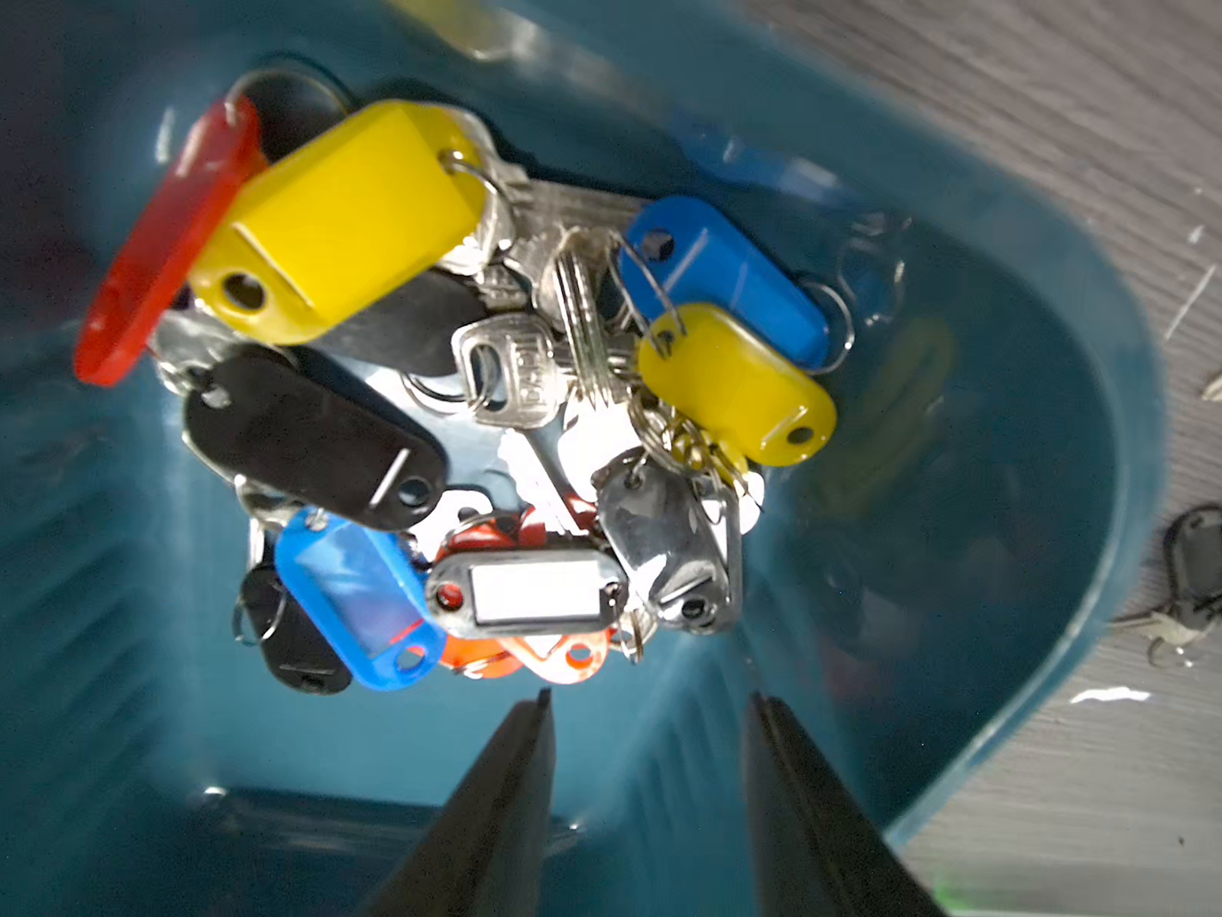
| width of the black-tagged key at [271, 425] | 0.8 in |
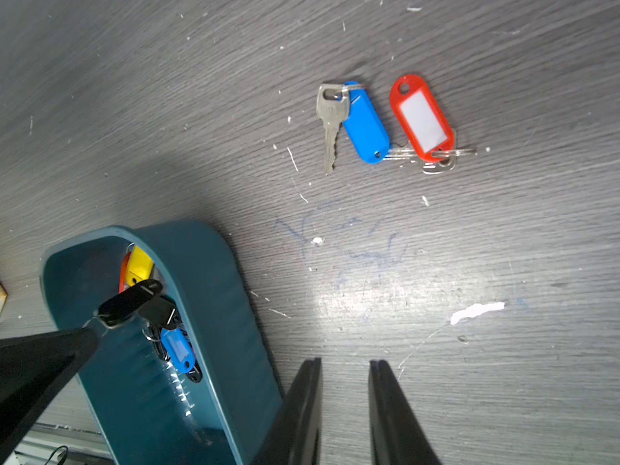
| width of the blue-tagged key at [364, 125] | 0.8 in |
